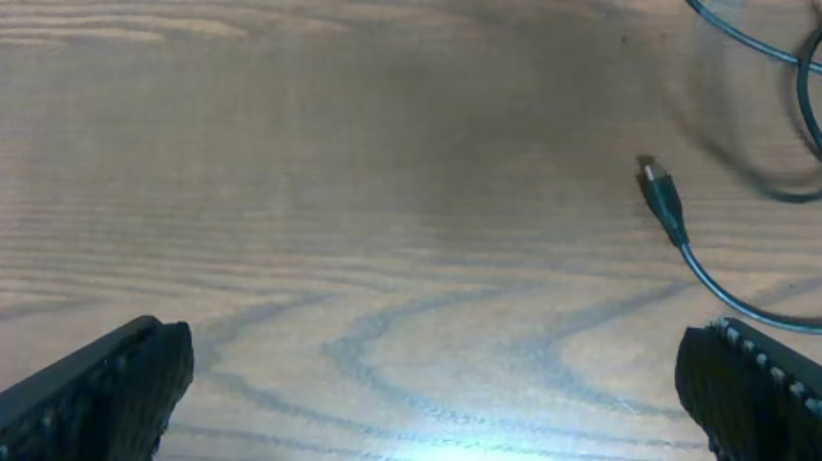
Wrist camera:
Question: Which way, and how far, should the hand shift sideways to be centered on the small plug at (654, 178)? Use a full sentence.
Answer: With respect to the gripper tips, the lateral displacement of the small plug at (654, 178) is 13.3 centimeters right.

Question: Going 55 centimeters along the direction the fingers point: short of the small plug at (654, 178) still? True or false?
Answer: false

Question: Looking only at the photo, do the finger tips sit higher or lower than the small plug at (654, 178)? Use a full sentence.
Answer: The finger tips are lower in the photo.

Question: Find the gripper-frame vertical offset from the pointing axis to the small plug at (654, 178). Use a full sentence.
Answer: The gripper's vertical error to the small plug at (654, 178), expressed in its own frame, is 10.1 centimeters down.

